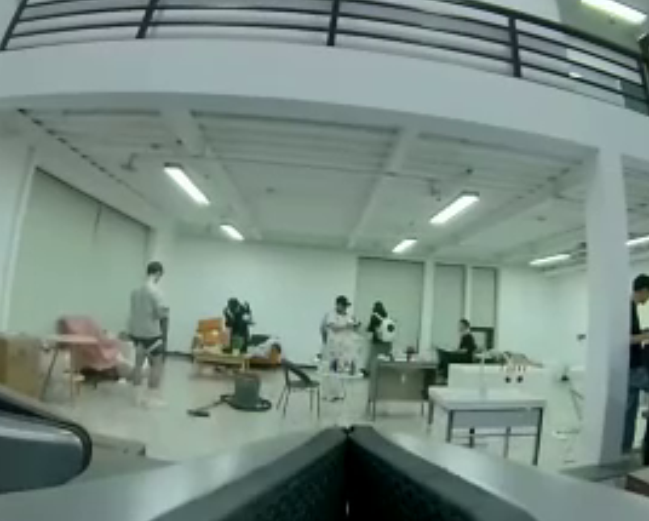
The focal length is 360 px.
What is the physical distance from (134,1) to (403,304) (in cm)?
484.9

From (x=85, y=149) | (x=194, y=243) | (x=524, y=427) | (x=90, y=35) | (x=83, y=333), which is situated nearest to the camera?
(x=524, y=427)

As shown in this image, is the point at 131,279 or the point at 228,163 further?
the point at 131,279

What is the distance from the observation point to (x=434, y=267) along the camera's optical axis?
17.033 ft

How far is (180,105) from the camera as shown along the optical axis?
2.468 metres

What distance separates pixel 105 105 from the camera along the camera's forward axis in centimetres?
249.6

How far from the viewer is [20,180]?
3.314m

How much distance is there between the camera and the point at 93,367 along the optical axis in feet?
13.952

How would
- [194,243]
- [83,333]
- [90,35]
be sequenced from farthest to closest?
1. [194,243]
2. [83,333]
3. [90,35]

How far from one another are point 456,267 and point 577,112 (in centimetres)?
310.9

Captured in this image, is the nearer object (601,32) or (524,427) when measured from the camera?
(524,427)

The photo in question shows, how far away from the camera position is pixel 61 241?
4.294 metres

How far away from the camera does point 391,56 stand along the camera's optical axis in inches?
90.48

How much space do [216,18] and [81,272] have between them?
400.2 centimetres

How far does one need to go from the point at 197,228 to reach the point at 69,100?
313.7 centimetres

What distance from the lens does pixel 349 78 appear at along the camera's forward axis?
227.9cm

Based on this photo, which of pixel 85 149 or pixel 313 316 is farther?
pixel 313 316

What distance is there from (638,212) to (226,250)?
586.2 centimetres

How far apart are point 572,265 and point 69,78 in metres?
6.538

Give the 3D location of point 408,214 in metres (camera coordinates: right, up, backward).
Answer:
(1.138, 0.628, -4.872)

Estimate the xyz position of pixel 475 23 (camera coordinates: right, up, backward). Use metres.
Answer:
(1.244, 1.986, -2.569)

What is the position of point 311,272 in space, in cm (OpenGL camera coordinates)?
(-19.9, -18.1, -540.9)

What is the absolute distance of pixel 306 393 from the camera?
498.5 centimetres
